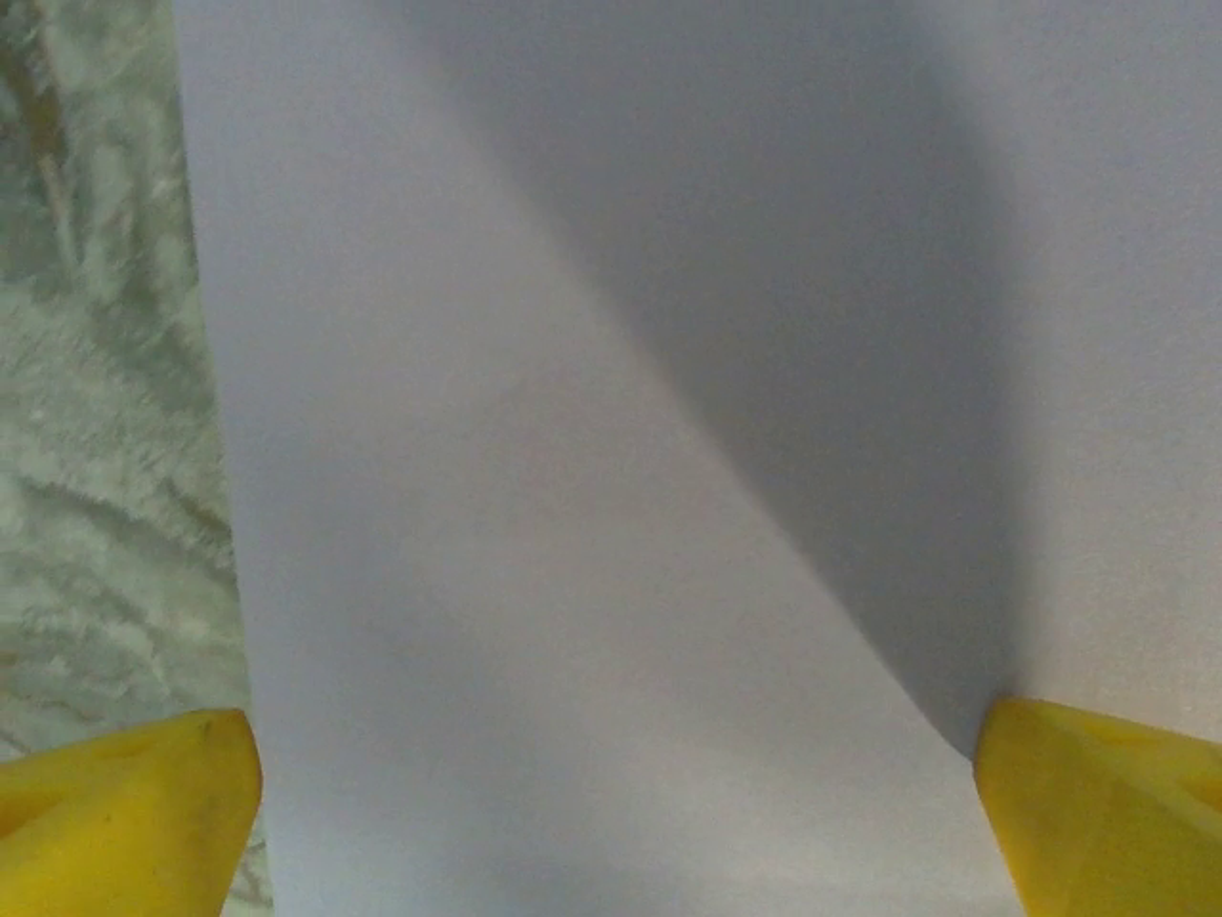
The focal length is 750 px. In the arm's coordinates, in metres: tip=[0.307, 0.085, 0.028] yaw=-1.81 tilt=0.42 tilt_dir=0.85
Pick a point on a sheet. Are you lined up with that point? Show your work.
Sheet: at (611, 383)
Going straight down, the gripper lands at: (665, 670)
Error right in the picture ≈ -0.007 m
Error up in the picture ≈ 0.042 m
Picture right, in the arm's axes = (cos(yaw), sin(yaw)) = (cos(-1.81), sin(-1.81)) = (-0.237, -0.972)
Picture up, in the arm's axes = (-sin(yaw), cos(yaw)) = (0.972, -0.237)
Move = error right * picture right + error up * picture up = -0.007 * (-0.237, -0.972) + 0.042 * (0.972, -0.237) = (0.042, -0.003) m
Target = tip + move = (0.307, 0.085) + (0.042, -0.003) = (0.349, 0.082) m
Distance to move = sqrt(0.042^2 + (-0.003)^2) = 0.042 m
Lined up (within 0.02 m)? 0.042 >= 0.02, so no
